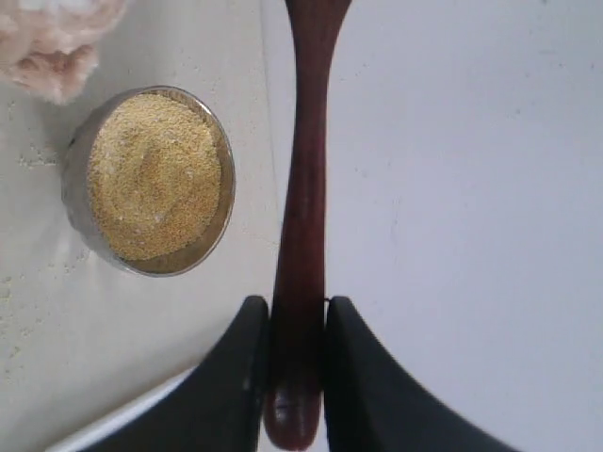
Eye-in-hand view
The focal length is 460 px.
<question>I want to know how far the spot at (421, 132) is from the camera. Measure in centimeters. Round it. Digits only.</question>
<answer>45</answer>
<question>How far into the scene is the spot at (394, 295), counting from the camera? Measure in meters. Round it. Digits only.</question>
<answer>0.51</answer>
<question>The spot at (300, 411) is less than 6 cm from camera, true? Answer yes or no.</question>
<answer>no</answer>
